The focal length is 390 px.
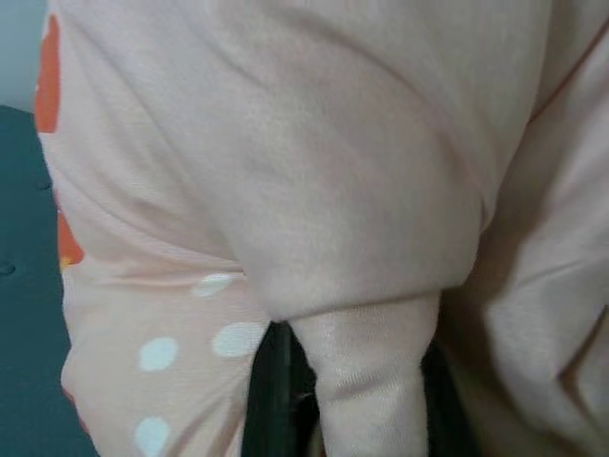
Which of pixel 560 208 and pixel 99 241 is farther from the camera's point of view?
pixel 99 241

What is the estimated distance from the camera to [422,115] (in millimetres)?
63

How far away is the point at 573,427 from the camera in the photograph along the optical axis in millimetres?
80

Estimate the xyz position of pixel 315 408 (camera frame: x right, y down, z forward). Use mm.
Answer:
(2, 31, 65)

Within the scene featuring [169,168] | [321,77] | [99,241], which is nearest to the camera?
[321,77]

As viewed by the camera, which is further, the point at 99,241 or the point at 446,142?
the point at 99,241

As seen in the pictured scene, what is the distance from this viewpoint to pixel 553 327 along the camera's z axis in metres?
0.074

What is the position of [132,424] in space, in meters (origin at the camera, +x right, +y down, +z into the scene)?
(-0.048, 0.056, 0.107)

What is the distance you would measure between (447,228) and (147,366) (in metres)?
0.091

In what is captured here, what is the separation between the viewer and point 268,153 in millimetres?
61

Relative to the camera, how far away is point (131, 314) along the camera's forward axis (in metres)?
0.121

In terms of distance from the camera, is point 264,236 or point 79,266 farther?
point 79,266

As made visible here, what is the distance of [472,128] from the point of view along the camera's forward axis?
6.5 centimetres

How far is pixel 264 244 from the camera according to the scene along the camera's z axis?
2.53 inches

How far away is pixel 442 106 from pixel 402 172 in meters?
0.013

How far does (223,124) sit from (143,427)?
8.9 cm

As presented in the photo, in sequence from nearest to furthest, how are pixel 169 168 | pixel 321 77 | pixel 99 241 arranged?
pixel 321 77 → pixel 169 168 → pixel 99 241

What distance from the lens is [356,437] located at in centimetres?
6.2

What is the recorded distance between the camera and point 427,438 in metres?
0.061

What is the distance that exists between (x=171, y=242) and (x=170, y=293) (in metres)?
0.017

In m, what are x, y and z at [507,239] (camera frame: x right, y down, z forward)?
(0.041, 0.003, 0.078)

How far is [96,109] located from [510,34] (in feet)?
0.312

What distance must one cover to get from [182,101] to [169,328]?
7.0 cm
